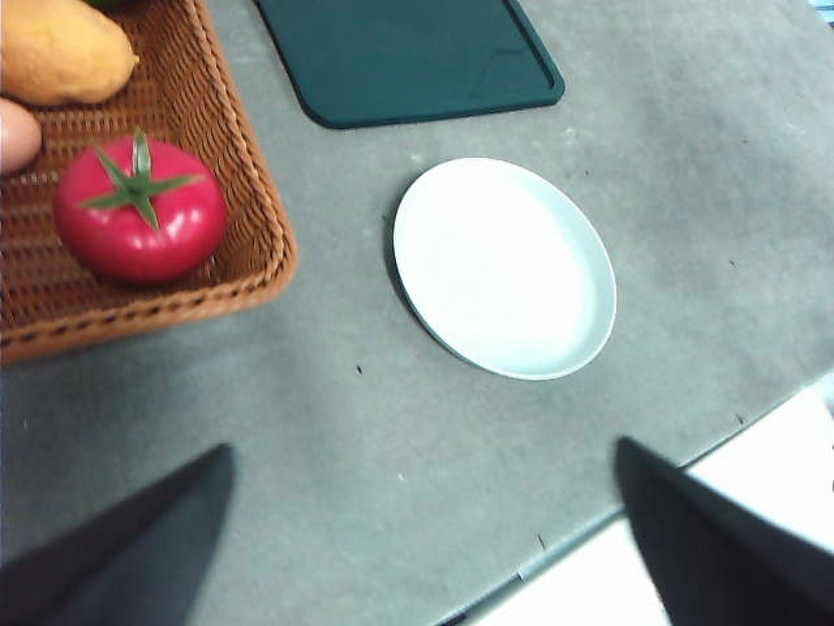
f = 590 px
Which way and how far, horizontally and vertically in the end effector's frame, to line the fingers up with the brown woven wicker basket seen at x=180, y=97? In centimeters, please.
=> Left: 16.1 cm, up: 6.7 cm.
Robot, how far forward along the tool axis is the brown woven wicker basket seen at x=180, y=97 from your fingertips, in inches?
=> 12.0 in.
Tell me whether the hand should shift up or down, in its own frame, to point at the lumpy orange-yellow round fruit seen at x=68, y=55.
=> Up.
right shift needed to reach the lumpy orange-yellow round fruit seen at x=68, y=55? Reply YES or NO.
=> NO.
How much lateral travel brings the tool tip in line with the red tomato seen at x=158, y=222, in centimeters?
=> Left: 13.4 cm.
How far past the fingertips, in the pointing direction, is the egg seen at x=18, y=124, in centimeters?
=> 23.3 cm.
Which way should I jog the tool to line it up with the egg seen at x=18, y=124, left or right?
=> Left.
